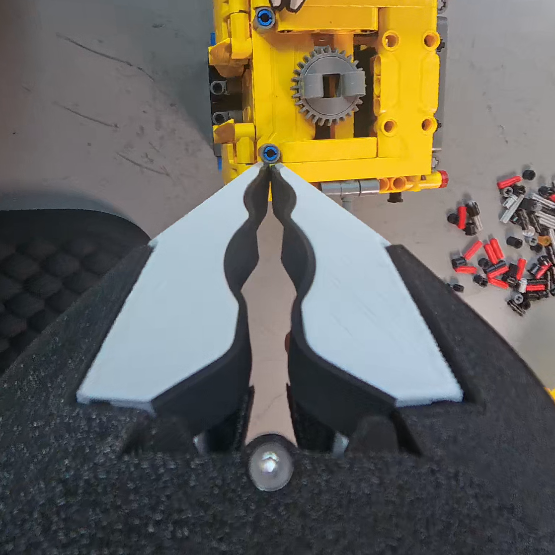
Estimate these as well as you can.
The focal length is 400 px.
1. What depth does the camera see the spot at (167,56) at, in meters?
roughly 0.216 meters
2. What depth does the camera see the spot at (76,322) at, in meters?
roughly 0.078 meters
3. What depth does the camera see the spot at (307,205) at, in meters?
roughly 0.108 meters
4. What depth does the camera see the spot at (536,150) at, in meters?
roughly 0.274 meters
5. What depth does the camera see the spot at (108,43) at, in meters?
roughly 0.209 meters
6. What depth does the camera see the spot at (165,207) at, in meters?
roughly 0.248 meters
